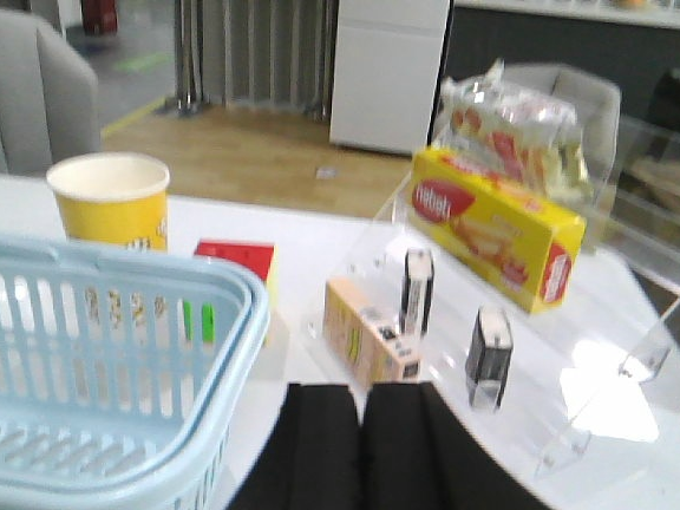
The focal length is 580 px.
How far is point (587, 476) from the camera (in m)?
0.544
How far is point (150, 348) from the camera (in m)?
0.482
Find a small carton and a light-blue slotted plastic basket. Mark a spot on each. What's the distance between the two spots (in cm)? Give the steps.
Small carton: pixel (515, 236), depth ≈ 48.7 cm
Light-blue slotted plastic basket: pixel (103, 410), depth ≈ 52.3 cm
Offset in the image plane ≈ 39.0 cm
Depth offset = 52.3 - 48.7 = 3.6 cm
Distance = √(offset in the image plane² + depth offset²) = √(39.0² + 3.6²) = 39.2 cm
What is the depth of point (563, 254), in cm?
46.7
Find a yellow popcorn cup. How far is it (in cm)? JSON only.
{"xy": [116, 191], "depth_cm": 61.9}
